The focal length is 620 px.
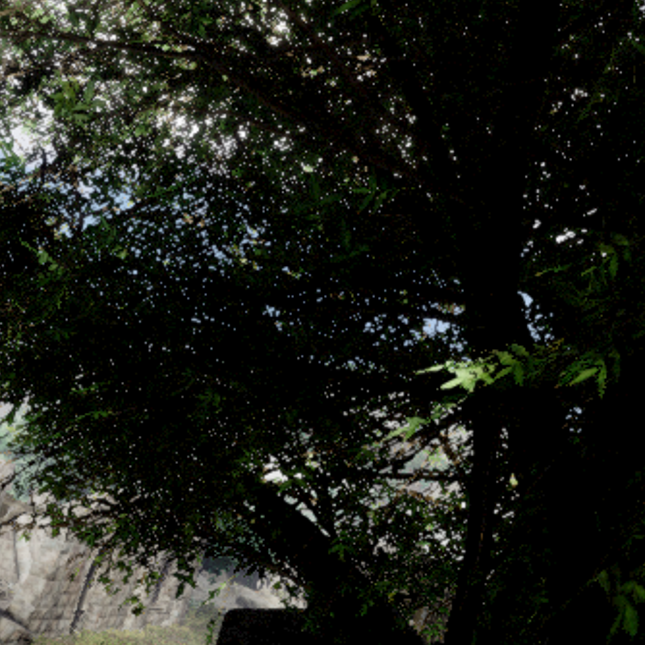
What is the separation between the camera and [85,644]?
65.8ft

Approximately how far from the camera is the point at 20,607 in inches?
736

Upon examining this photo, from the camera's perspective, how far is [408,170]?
196 centimetres

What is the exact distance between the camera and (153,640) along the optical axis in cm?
2437

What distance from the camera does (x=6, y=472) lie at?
3010 cm

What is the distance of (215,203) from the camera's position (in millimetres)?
3595

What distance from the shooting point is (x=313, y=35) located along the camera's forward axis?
178cm

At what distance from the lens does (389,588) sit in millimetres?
2996

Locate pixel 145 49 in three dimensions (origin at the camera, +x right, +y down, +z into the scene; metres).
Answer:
(-0.47, -0.69, 1.68)

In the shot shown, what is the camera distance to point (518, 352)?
1.16 m
